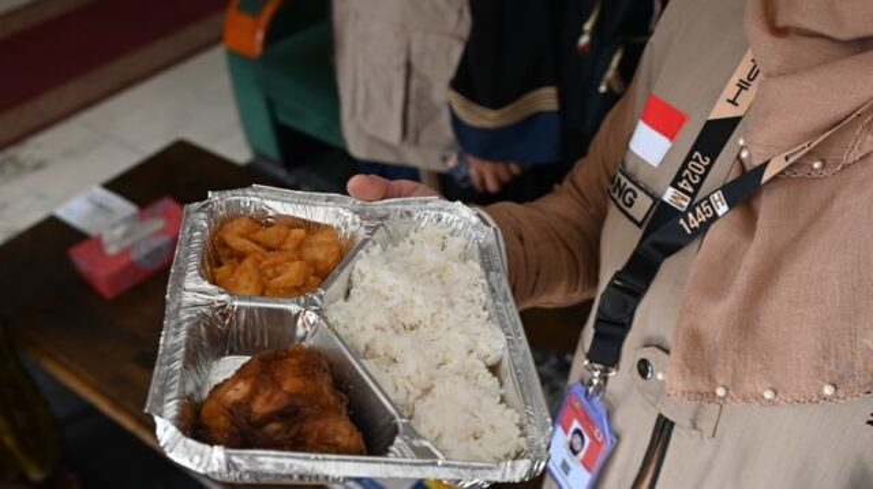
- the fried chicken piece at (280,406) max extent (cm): 8.4
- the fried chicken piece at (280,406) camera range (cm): 67.5
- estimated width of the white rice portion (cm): 8.2
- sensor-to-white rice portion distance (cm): 73.6
